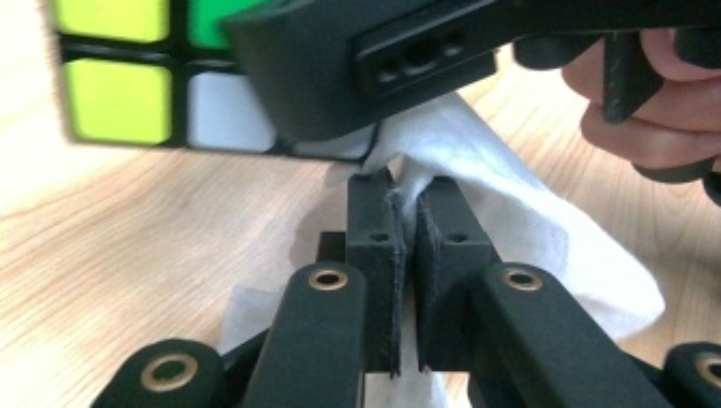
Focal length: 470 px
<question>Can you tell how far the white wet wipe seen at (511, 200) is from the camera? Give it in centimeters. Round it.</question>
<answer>12 cm</answer>
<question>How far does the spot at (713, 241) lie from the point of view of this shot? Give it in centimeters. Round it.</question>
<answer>23 cm</answer>
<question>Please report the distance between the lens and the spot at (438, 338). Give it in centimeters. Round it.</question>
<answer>9 cm</answer>
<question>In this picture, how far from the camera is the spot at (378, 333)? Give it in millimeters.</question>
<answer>93 mm</answer>
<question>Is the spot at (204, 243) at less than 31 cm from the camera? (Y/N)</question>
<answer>Y</answer>
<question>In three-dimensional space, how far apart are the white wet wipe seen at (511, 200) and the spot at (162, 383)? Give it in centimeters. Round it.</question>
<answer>9 cm</answer>
